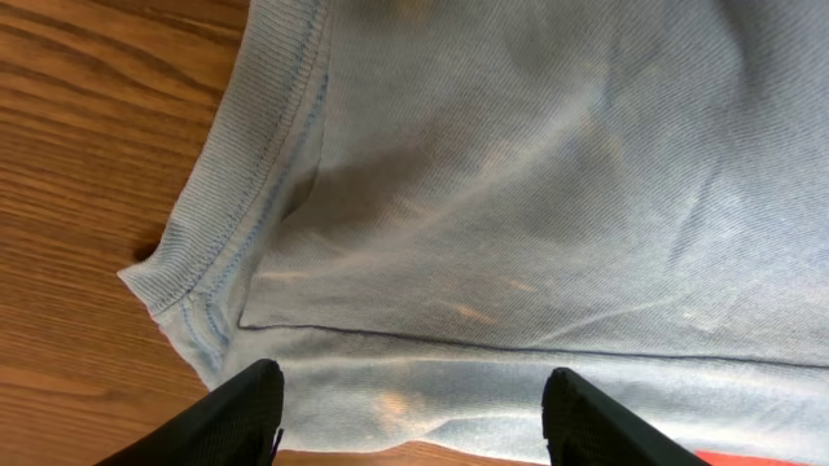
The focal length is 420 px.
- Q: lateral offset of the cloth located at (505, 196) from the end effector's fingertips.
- right: 2.4 centimetres
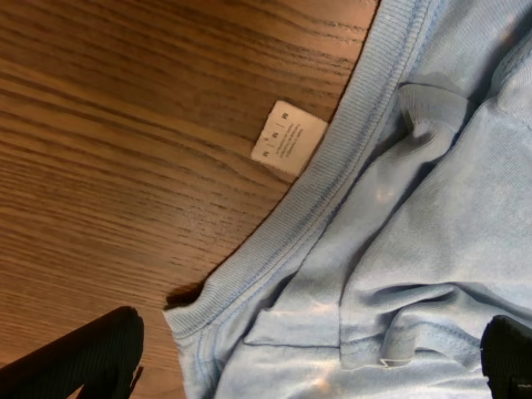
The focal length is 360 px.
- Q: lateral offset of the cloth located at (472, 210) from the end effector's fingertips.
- right: 6.5 centimetres
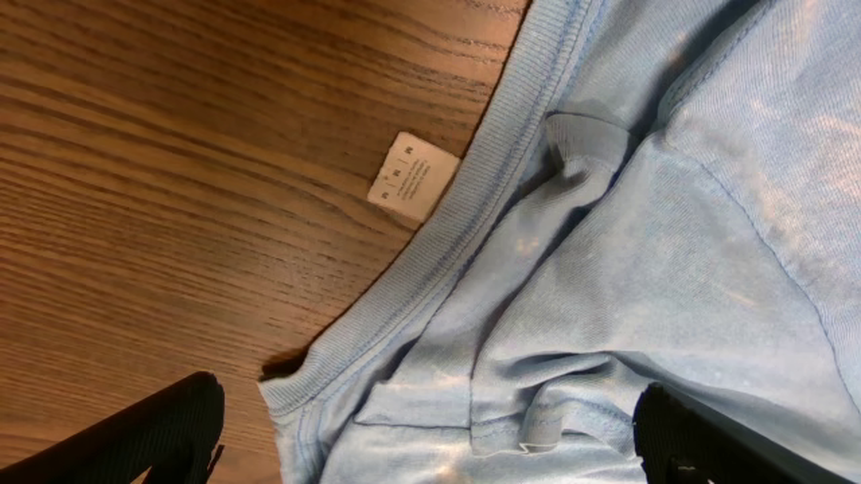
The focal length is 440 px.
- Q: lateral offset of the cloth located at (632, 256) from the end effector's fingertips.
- right: 6.8 centimetres
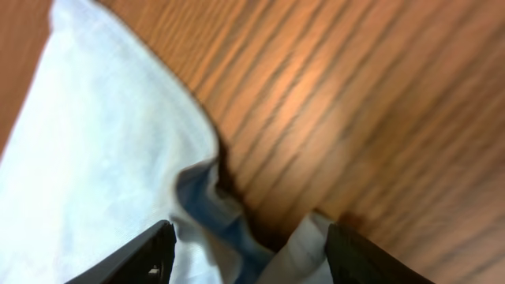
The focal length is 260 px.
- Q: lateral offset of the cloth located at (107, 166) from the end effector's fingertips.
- left: 8.9 centimetres
